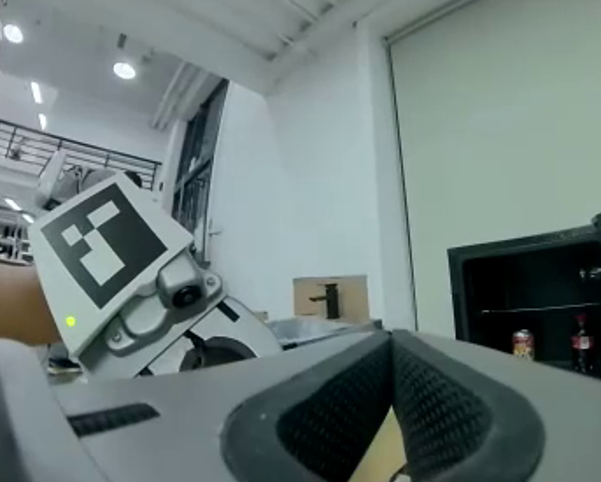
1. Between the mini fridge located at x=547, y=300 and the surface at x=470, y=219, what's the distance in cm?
56.8 cm
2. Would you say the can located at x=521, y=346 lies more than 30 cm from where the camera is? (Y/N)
Y
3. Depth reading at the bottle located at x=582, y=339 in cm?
42.8 cm
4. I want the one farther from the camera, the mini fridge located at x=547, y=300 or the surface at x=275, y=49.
the surface at x=275, y=49
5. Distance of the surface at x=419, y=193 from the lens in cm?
126.5 cm
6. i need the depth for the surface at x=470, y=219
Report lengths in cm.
103.8 cm
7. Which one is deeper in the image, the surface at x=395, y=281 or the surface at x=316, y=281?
the surface at x=316, y=281
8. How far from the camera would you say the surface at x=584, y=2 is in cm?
47.2 cm
